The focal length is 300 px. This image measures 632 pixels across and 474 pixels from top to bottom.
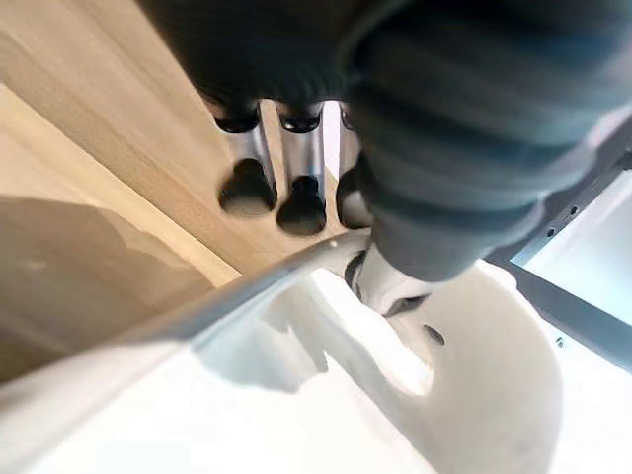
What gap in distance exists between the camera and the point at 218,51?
0.061 meters

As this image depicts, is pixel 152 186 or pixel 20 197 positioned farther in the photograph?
pixel 152 186

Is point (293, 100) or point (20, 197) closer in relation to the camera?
point (293, 100)

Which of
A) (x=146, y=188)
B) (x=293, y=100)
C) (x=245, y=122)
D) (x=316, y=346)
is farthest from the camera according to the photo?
(x=316, y=346)

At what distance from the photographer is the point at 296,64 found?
0.205 ft

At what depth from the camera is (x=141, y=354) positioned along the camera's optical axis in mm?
146

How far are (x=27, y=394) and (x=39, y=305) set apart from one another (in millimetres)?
47

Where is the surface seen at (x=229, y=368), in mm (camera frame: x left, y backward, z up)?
(49, -155, -65)

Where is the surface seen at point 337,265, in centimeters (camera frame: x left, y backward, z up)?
(-0.5, -11.7, -0.8)

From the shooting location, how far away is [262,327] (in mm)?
168

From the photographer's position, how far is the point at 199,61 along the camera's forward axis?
6.6 centimetres

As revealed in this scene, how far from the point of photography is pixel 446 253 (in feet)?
0.209

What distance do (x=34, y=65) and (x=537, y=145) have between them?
0.163m

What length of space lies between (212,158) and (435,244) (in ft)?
0.423

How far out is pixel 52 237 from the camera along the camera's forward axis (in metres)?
0.119

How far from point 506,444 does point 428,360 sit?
0.058 meters

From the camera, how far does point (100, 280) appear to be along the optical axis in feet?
0.429

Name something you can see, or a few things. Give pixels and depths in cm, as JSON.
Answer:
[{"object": "slipper", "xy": [474, 356], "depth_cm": 16.9}]
